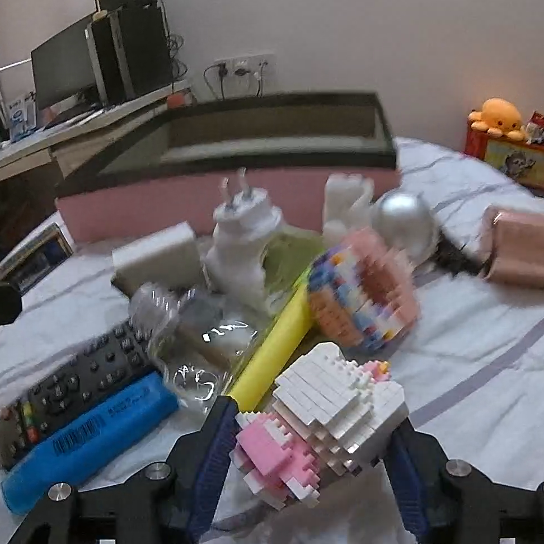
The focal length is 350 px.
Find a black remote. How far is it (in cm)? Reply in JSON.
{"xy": [76, 389], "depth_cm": 14.0}
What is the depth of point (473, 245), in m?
0.209
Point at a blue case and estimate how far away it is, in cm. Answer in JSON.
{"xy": [88, 439], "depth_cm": 11.8}
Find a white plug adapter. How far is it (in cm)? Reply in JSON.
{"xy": [244, 249], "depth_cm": 17.0}
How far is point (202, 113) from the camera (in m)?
0.374
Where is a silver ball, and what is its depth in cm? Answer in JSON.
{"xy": [407, 221], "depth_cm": 17.7}
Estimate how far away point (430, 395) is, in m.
0.137
